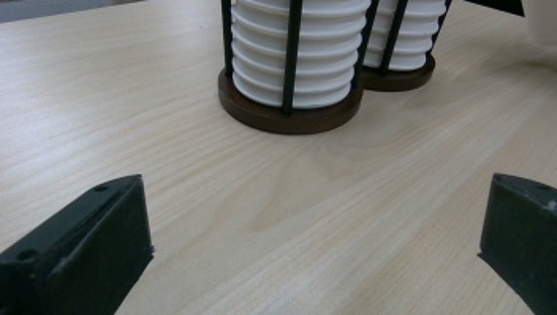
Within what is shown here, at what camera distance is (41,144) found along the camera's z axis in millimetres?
200

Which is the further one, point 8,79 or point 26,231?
point 8,79

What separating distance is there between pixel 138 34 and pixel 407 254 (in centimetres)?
30.8

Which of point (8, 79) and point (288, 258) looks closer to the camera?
point (288, 258)

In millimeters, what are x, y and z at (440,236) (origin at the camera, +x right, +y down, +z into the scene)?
(81, 40, 169)

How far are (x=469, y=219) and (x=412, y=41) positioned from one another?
0.480ft

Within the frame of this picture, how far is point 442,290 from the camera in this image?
146 millimetres

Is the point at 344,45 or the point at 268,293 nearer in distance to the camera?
the point at 268,293

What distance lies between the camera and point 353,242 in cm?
16.2

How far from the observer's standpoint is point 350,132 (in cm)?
23.2

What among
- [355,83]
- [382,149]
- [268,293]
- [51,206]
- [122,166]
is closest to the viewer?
[268,293]

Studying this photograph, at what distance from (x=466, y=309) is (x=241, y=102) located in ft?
0.56

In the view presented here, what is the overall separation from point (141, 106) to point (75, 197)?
0.281 ft

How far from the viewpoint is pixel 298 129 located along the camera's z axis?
22.0 centimetres

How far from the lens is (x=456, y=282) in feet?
0.49

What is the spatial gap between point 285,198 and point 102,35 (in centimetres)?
25.9

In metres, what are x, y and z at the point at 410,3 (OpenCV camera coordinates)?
(0.093, -0.108, 0.239)

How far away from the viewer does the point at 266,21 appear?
7.61 inches

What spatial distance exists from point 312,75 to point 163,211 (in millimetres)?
113

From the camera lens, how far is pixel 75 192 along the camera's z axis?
174 mm

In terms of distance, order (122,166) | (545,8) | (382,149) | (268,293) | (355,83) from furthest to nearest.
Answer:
(545,8), (355,83), (382,149), (122,166), (268,293)

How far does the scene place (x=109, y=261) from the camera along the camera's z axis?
0.234 feet

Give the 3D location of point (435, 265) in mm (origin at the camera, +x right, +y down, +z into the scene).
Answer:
(73, 50, 156)
